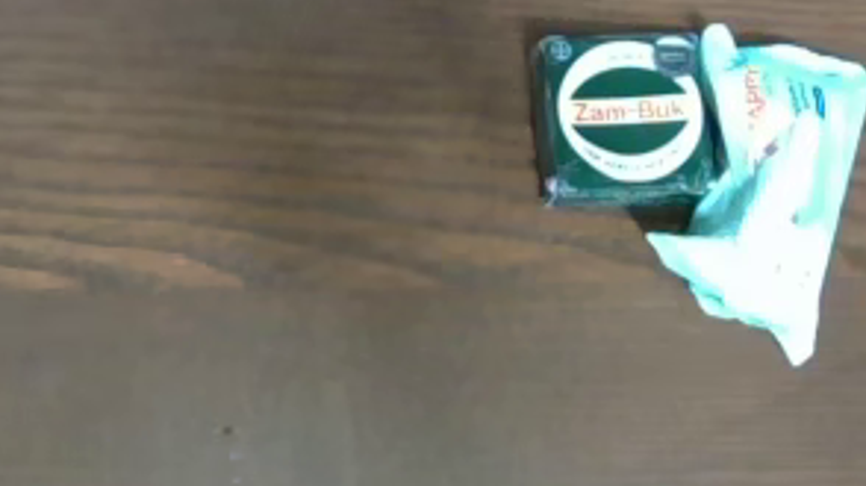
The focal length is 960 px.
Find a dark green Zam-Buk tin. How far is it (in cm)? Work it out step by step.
Position in the image: (628, 145)
Edge pixels: (623, 37), (628, 205)
Apparent size = sqrt((628 - 623)**2 + (205 - 37)**2) = 168 px
Actual size ~ 6.5 cm
Depth = focal length * actual size / apparent size = 960 * 6.5 / 168 = 37.1 cm
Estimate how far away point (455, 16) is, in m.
0.389
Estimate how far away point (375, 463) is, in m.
0.358
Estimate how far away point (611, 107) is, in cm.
36.2
